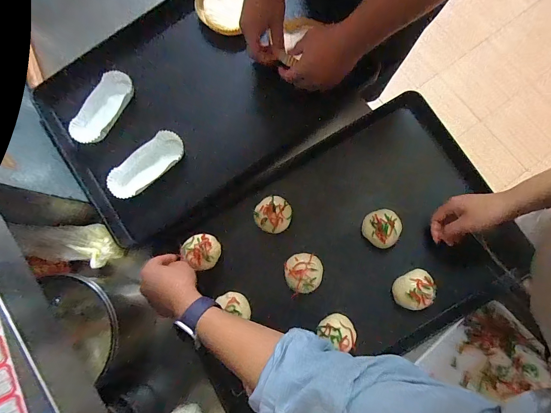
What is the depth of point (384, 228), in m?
0.52
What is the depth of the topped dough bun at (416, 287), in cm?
52.0
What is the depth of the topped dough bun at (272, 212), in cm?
55.0
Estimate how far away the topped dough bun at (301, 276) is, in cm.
52.9
